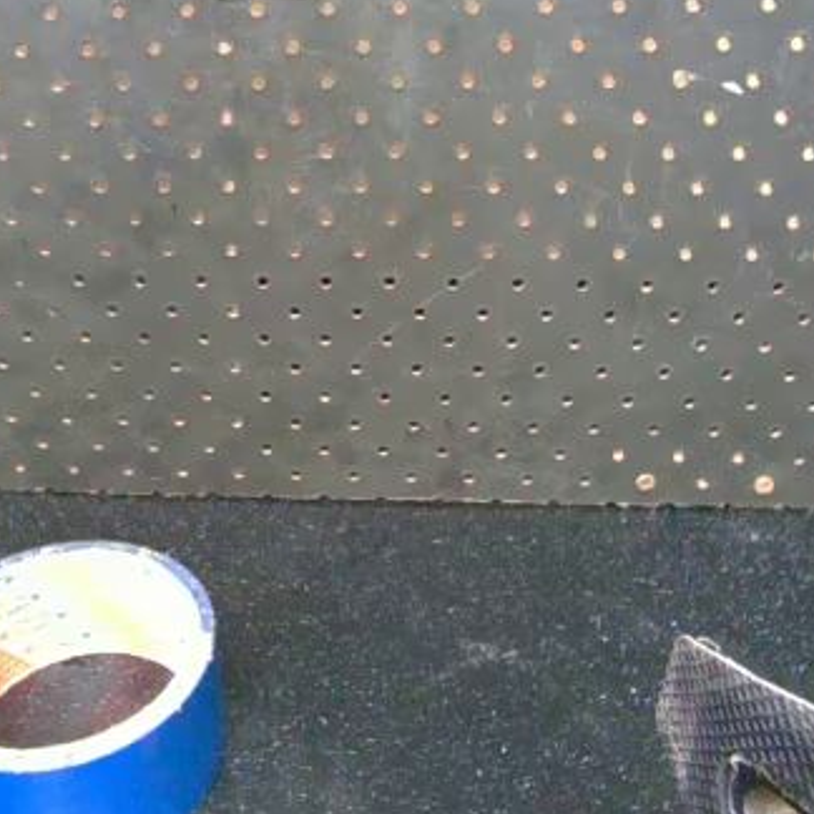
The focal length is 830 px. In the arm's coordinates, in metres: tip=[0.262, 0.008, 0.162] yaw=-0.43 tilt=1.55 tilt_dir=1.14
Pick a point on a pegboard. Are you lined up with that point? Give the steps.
Pegboard: at (561, 219)
Spot straight below the gripper: below the picture
Error right in the picture ~ 0.104 m
Error up in the picture ~ 0.244 m
Picture right, in the arm's axes = (cos(yaw), sin(yaw)) = (cos(-0.43), sin(-0.43)) = (0.909, -0.417)
Picture up, in the arm's axes = (-sin(yaw), cos(yaw)) = (0.417, 0.909)
Move = error right * picture right + error up * picture up = 0.104 * (0.909, -0.417) + 0.244 * (0.417, 0.909) = (0.196, 0.178) m
Goal = tip + move = (0.262, 0.008) + (0.196, 0.178) = (0.458, 0.186) m
Distance to move = sqrt(0.196**2 + 0.178**2) = 0.265 m
Lined up (within 0.02 m)? 0.265 >= 0.02, so no
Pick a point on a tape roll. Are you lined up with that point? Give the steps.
Tape roll: at (59, 667)
Spot straight below the gripper: below the picture
Error right in the picture ~ -0.088 m
Error up in the picture ~ 0.138 m
Picture right, in the arm's axes = (cos(yaw), sin(yaw)) = (cos(-0.43), sin(-0.43)) = (0.909, -0.417)
Picture up, in the arm's axes = (-sin(yaw), cos(yaw)) = (0.417, 0.909)
Move = error right * picture right + error up * picture up = -0.088 * (0.909, -0.417) + 0.138 * (0.417, 0.909) = (-0.022, 0.162) m
Goal = tip + move = (0.262, 0.008) + (-0.022, 0.162) = (0.240, 0.170) m
Distance to move = sqrt((-0.022)**2 + 0.162**2) = 0.163 m
Lined up (within 0.02 m)? 0.163 >= 0.02, so no
